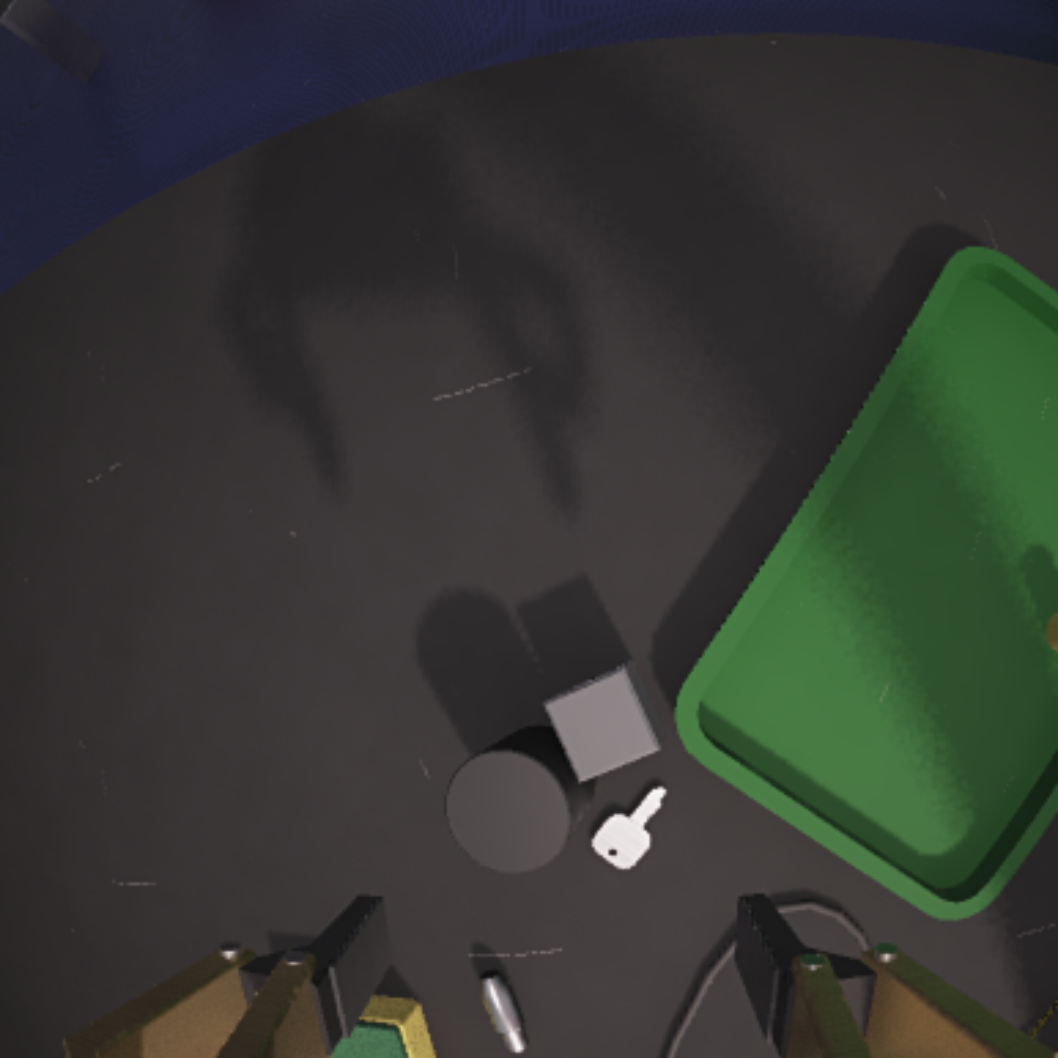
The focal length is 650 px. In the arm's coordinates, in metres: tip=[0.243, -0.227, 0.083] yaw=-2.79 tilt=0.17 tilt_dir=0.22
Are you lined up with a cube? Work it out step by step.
Cube: pixel (607, 722)
Where the gripper would land: (622, 803)
Error right in the picture ≈ -0.001 m
Error up in the picture ≈ 0.039 m
Picture right, in the arm's axes = (cos(yaw), sin(yaw)) = (cos(-2.79), sin(-2.79)) = (-0.939, -0.344)
Picture up, in the arm's axes = (-sin(yaw), cos(yaw)) = (0.344, -0.939)
Move = error right × picture right + error up × picture up = -0.001 × (-0.939, -0.344) + 0.039 × (0.344, -0.939) = (0.014, -0.036) m
Goal = tip + move = (0.243, -0.227) + (0.014, -0.036) = (0.257, -0.263) m
Distance to move = √(0.014² + (-0.036)²) = 0.039 m
Lined up (within 0.02 m)? 0.039 ≥ 0.02, so no
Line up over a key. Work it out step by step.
Key: pixel (629, 831)
Where the gripper would land: (622, 803)
Error right in the picture ≈ 0.003 m
Error up in the picture ≈ -0.011 m
Picture right, in the arm's axes = (cos(yaw), sin(yaw)) = (cos(-2.79), sin(-2.79)) = (-0.939, -0.344)
Picture up, in the arm's axes = (-sin(yaw), cos(yaw)) = (0.344, -0.939)
Move = error right × picture right + error up × picture up = 0.003 × (-0.939, -0.344) + (-0.011) × (0.344, -0.939) = (-0.007, 0.009) m
Goal = tip + move = (0.243, -0.227) + (-0.007, 0.009) = (0.236, -0.218) m
Distance to move = √((-0.007)² + 0.009²) = 0.011 m
Lined up to begin with (within 0.02 m)? 0.011 < 0.02, so yes
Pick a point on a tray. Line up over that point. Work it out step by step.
Tray: pixel (957, 593)
Where the gripper would land: (622, 803)
Error right in the picture ≈ 0.135 m
Error up in the picture ≈ 0.081 m
Picture right, in the arm's axes = (cos(yaw), sin(yaw)) = (cos(-2.79), sin(-2.79)) = (-0.939, -0.344)
Picture up, in the arm's axes = (-sin(yaw), cos(yaw)) = (0.344, -0.939)
Move = error right × picture right + error up × picture up = 0.135 × (-0.939, -0.344) + 0.081 × (0.344, -0.939) = (-0.099, -0.122) m
Goal = tip + move = (0.243, -0.227) + (-0.099, -0.122) = (0.144, -0.349) m
Distance to move = √((-0.099)² + (-0.122)²) = 0.157 m
Lined up to begin with (within 0.02 m)? 0.157 ≥ 0.02, so no
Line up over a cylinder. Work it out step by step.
Cylinder: pixel (516, 801)
Where the gripper would land: (622, 803)
Error right in the picture ≈ -0.029 m
Error up in the picture ≈ 0.014 m
Picture right, in the arm's axes = (cos(yaw), sin(yaw)) = (cos(-2.79), sin(-2.79)) = (-0.939, -0.344)
Picture up, in the arm's axes = (-sin(yaw), cos(yaw)) = (0.344, -0.939)
Move = error right × picture right + error up × picture up = -0.029 × (-0.939, -0.344) + 0.014 × (0.344, -0.939) = (0.032, -0.003) m
Goal = tip + move = (0.243, -0.227) + (0.032, -0.003) = (0.275, -0.230) m
Distance to move = √(0.032² + (-0.003)²) = 0.032 m
Lined up to begin with (within 0.02 m)? 0.032 ≥ 0.02, so no
